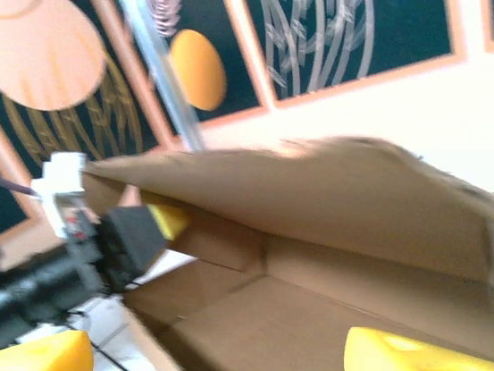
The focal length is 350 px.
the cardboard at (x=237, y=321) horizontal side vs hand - right
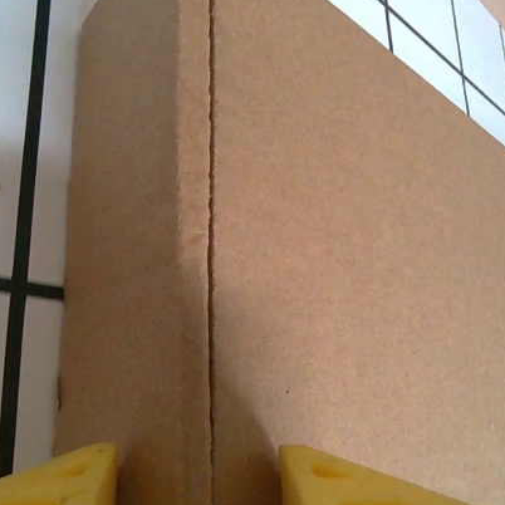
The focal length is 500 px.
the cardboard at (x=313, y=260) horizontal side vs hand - right
